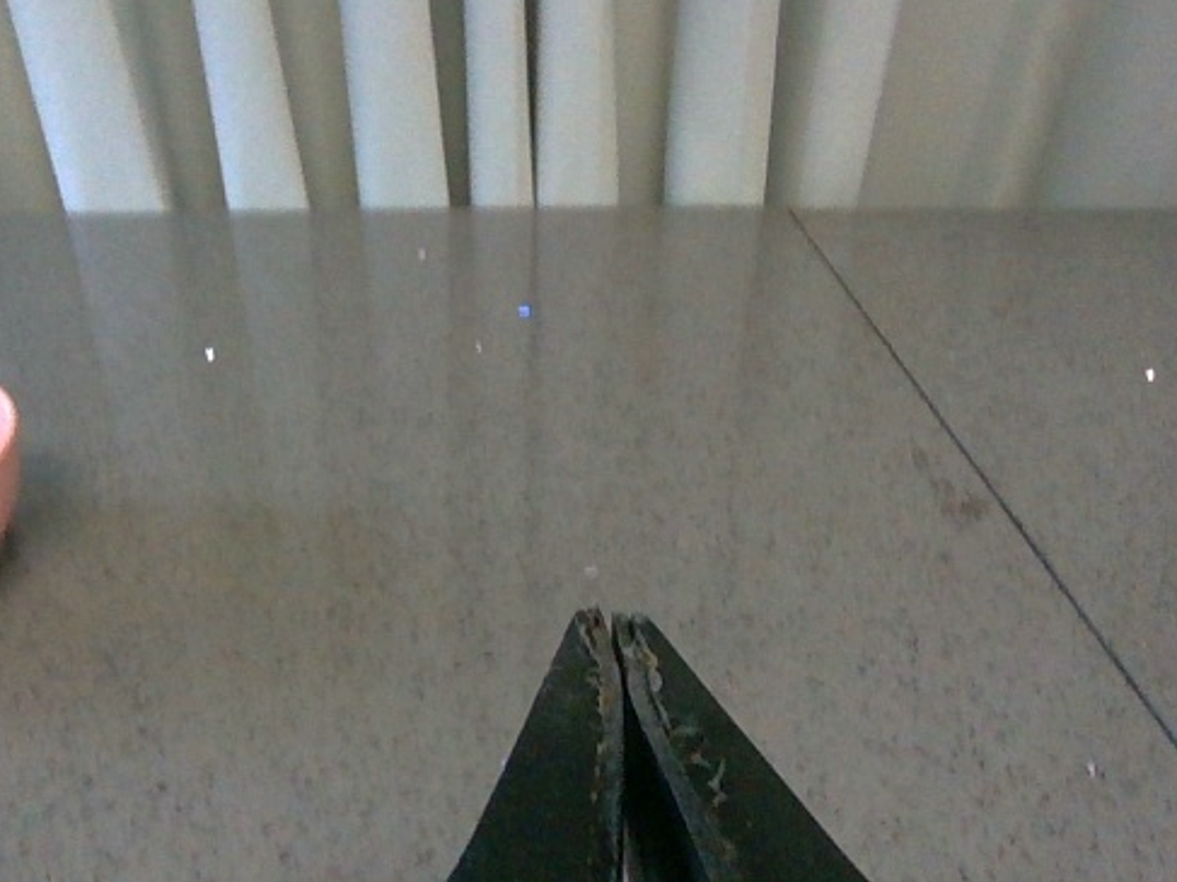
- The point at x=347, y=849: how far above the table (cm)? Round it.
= 0
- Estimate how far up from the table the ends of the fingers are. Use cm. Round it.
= 16
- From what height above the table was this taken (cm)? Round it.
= 23
